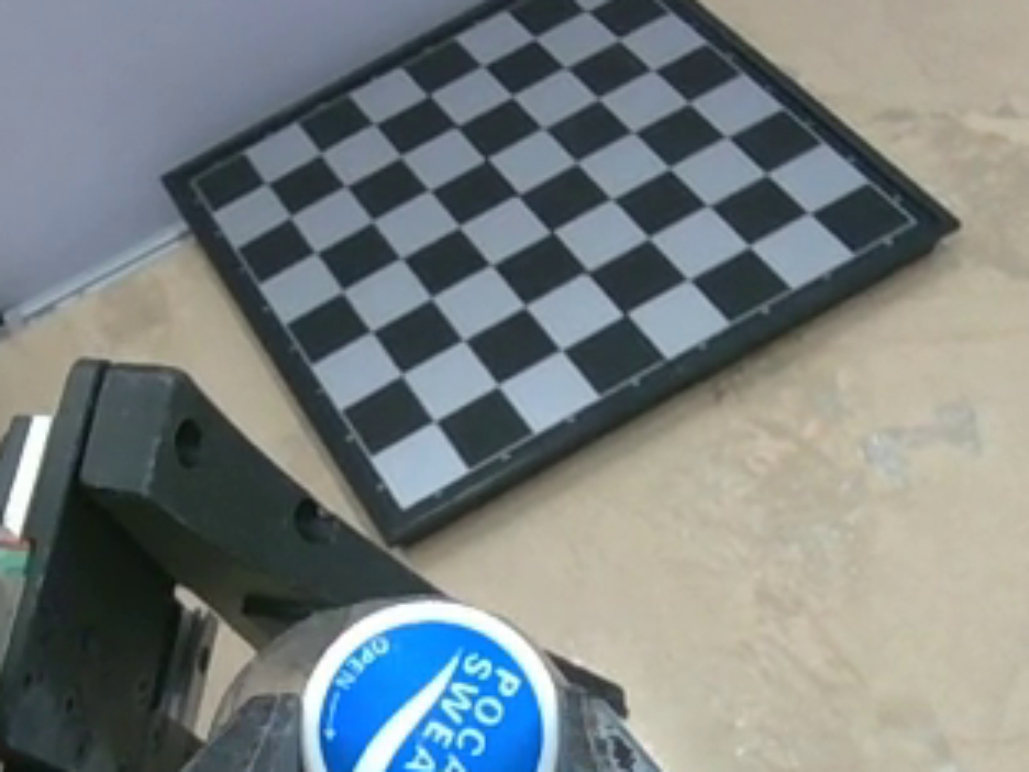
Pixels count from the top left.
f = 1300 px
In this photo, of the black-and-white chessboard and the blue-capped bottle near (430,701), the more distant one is the black-and-white chessboard.
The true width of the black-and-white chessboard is 31.0 cm.
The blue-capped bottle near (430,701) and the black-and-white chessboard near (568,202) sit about 58.4 cm from each other.
